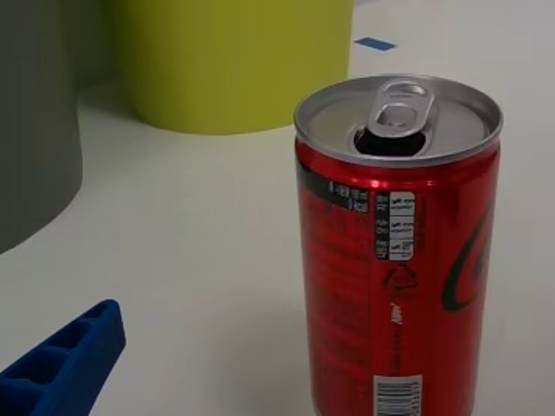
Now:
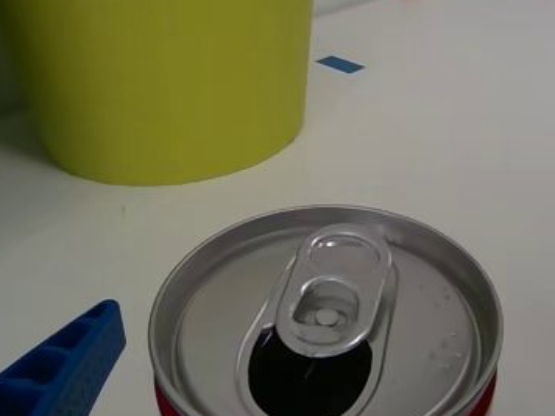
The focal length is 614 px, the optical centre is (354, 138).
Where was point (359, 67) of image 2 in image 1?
[392, 46]
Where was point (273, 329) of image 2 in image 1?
[365, 128]
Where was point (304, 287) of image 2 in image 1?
[383, 108]
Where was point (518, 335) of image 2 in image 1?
[528, 229]
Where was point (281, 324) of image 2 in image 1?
[370, 124]
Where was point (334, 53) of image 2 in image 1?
[369, 35]
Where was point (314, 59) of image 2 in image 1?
[352, 40]
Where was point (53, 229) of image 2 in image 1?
[150, 164]
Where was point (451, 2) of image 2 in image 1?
out of view
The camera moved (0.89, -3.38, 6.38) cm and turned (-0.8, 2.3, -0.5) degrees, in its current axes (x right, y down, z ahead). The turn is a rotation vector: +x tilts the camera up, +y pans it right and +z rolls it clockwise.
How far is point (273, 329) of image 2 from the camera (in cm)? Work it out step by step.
Same point in image 1: (365, 128)
Lens distortion: small
Corrected for the turn = (365, 128) rotated by (0.8, -2.3, 0.5) degrees = (340, 119)
Parallax in y = 119 - 329 = -210 px
Pixels from centre = 119 - 138 = -19 px
Depth = (focal length * move down - pixels from centre * move ahead) / parallax = (614 * (-3.38) - (-19) * 6.38) / (-210) = (-2075.32 - (-121.22)) / (-210) = -1954.1 / (-210) = 9.3 cm
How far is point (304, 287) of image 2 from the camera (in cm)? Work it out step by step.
Same point in image 1: (383, 108)
Lens distortion: small
Corrected for the turn = (383, 108) rotated by (0.8, -2.3, 0.5) degrees = (359, 100)
Parallax in y = 100 - 287 = -187 px
Pixels from centre = 100 - 138 = -38 px
Depth = (focal length * move down - pixels from centre * move ahead) / parallax = (614 * (-3.38) - (-38) * 6.38) / (-187) = (-2075.32 - (-242.44)) / (-187) = -1832.88 / (-187) = 9.8 cm
